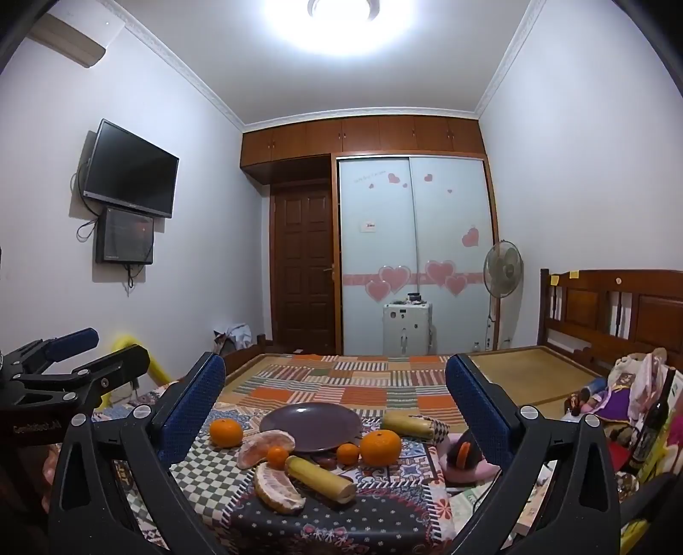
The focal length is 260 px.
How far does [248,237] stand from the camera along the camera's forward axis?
283.5 centimetres

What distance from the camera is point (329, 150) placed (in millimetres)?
2368

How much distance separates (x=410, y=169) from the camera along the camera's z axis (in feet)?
7.458

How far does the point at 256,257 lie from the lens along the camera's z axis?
10.023ft

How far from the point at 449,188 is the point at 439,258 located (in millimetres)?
688

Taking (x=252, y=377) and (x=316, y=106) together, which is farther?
(x=316, y=106)

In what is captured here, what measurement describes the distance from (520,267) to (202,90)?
9.878 ft

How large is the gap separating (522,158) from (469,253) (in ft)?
3.322

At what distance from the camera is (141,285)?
129.7 cm

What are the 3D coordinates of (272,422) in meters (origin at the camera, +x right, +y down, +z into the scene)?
(-0.122, 0.276, 0.463)

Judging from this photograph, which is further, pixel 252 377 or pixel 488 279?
pixel 488 279

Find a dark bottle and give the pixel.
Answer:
(650, 426)

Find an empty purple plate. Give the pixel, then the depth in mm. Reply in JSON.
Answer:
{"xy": [309, 426], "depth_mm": 468}

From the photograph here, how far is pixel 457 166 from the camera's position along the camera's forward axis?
7.155ft

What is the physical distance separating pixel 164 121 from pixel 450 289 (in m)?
2.711

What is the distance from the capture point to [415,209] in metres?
2.278

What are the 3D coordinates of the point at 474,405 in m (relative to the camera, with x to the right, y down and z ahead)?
(0.053, 0.046, 0.082)

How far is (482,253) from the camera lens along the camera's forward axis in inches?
84.94

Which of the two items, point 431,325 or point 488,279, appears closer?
point 488,279
